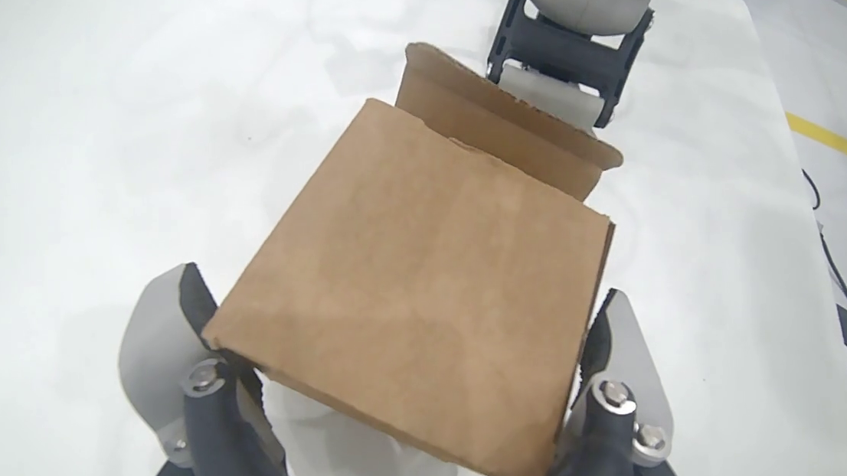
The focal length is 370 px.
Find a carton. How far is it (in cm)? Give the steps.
Position in the image: (426, 278)
Edges: (303, 187), (585, 333)
Span in pixels = sqrt((585 - 303)^2 + (333 - 187)^2) = 318 px
Real span ≈ 9.2 cm
Depth = focal length * real span / span in pixels = 370 * 9.2 / 318 = 10.7 cm
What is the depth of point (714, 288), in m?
0.212
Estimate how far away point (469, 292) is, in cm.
10.4
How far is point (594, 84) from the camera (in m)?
0.128
